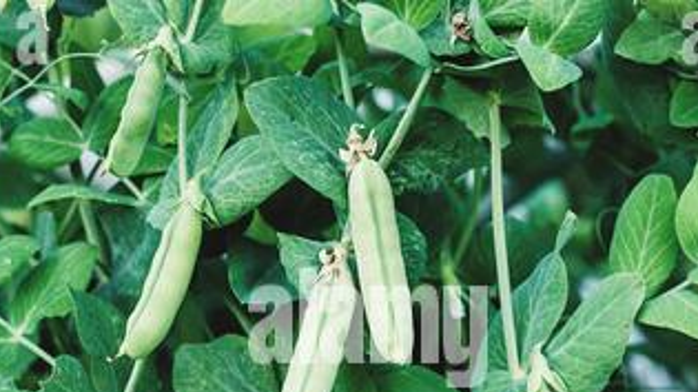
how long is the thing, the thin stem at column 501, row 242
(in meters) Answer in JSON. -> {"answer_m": 0.093}
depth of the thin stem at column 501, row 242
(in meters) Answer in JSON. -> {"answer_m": 0.770}
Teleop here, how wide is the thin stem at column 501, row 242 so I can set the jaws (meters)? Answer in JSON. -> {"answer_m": 0.004}
